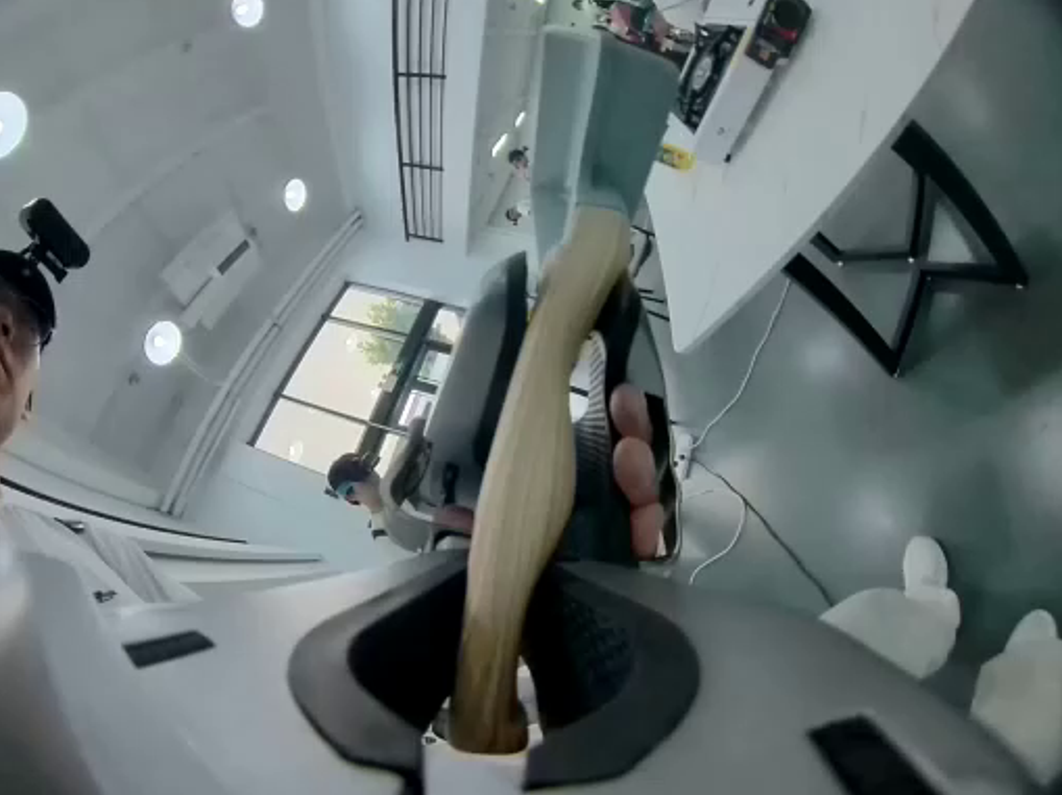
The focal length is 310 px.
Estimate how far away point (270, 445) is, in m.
4.005
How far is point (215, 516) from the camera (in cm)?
316.2
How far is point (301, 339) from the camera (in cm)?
481.1
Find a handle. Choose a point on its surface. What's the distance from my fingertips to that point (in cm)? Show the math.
Where the fingertips would meet: at (478, 535), depth ~ 10.7 cm
Handle: at (526, 493), depth ~ 8.5 cm
Forward = object depth - fingertip depth = 8.5 - 10.7 = -2.2 cm
Right of the fingertips ~ 1.5 cm
Down from the fingertips ~ -2.4 cm
Straight-line distance = sqrt(forward**2 + right**2 + down**2) = sqrt((-2.2)**2 + 1.5**2 + (-2.4)**2) = 3.6 cm
